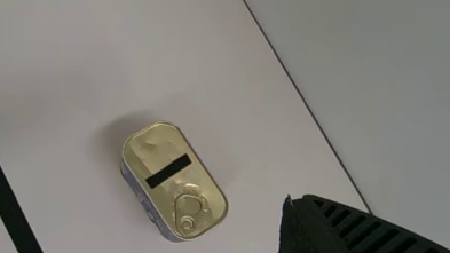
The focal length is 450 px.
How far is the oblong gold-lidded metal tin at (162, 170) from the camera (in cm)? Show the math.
Physical size ≈ 10.0 cm
Edges: (137, 132), (204, 232)
Apparent size = √((204 - 137)² + (232 - 132)²) = 120 px
Depth = focal length · physical size / apparent size = 450 · 10.0 / 120 = 37.5 cm
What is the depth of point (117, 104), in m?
0.43
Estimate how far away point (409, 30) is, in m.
0.34
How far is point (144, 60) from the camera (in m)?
0.45
